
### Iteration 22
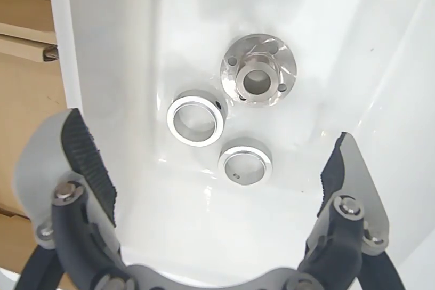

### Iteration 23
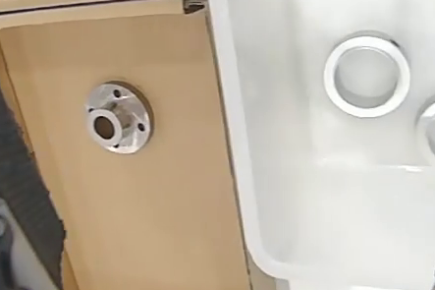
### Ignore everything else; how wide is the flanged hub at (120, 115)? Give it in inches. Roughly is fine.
2 inches

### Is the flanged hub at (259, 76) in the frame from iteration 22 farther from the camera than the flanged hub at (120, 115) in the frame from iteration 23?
no

